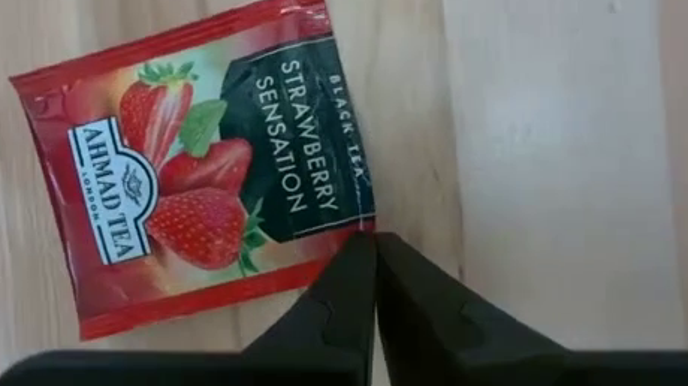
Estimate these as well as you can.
Measured across, the red strawberry sachet near x=196, y=135 comes to 6.5 cm.
The range from the camera to the red strawberry sachet near x=196, y=135 is 9.5 cm.
